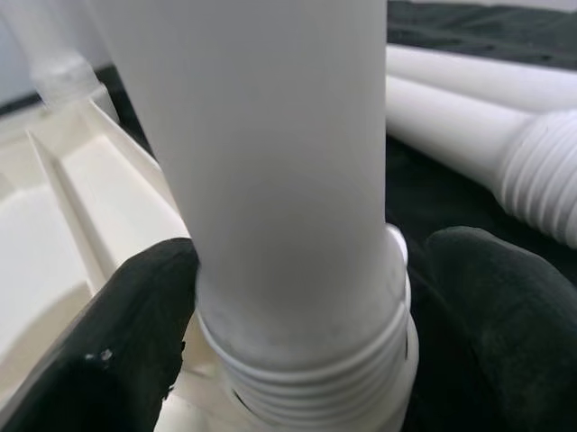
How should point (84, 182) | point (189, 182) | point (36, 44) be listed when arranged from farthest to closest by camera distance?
1. point (36, 44)
2. point (84, 182)
3. point (189, 182)

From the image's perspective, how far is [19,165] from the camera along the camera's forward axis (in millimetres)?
240

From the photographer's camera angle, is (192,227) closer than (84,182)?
Yes

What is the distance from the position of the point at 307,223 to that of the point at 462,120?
131mm

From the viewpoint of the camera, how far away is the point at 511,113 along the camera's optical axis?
140 mm

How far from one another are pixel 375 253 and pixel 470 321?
0.089 feet

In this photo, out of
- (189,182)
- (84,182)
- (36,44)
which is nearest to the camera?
(189,182)

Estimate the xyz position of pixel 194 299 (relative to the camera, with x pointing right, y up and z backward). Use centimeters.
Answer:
(-2.1, -2.0, -8.1)

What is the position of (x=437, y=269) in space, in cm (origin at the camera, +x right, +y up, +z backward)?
(3.6, -1.4, -8.6)

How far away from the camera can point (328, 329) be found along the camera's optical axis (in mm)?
63

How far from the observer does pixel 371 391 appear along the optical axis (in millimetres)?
71

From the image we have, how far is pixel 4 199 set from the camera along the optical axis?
24.1 cm

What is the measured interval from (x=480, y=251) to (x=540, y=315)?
0.019 metres

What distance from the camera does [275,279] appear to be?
0.061m

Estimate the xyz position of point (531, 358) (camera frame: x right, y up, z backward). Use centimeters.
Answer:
(4.1, -2.5, -6.1)

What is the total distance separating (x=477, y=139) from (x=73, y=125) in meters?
0.274

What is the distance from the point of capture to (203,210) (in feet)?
0.197

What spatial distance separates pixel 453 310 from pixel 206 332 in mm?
52

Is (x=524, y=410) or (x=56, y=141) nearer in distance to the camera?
(x=524, y=410)

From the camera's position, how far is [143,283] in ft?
0.229

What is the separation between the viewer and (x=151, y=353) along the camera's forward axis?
0.218ft

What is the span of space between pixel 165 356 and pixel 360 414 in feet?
0.134

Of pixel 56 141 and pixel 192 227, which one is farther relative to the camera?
pixel 56 141
